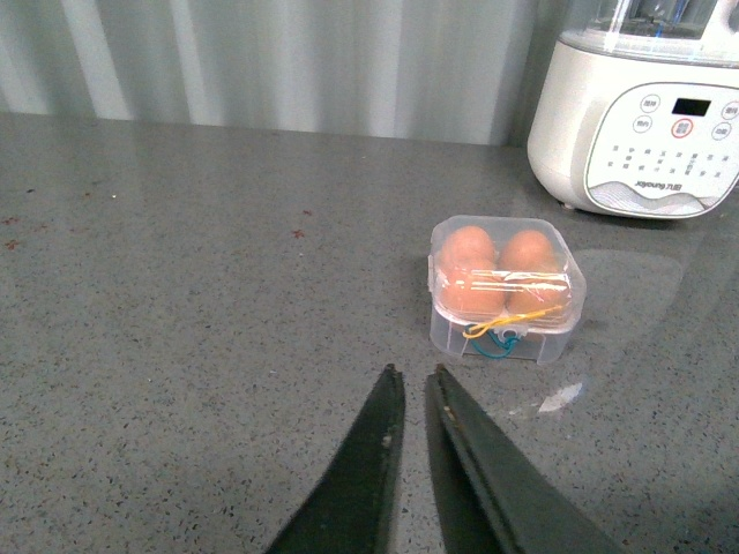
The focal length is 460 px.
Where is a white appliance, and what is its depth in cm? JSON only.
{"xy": [635, 135], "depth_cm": 44.0}
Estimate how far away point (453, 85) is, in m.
0.68
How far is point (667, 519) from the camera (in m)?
0.23
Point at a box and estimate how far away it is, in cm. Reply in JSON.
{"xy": [506, 282], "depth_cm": 29.4}
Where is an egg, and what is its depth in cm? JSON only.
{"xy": [527, 253], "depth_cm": 32.5}
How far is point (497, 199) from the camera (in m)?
0.55
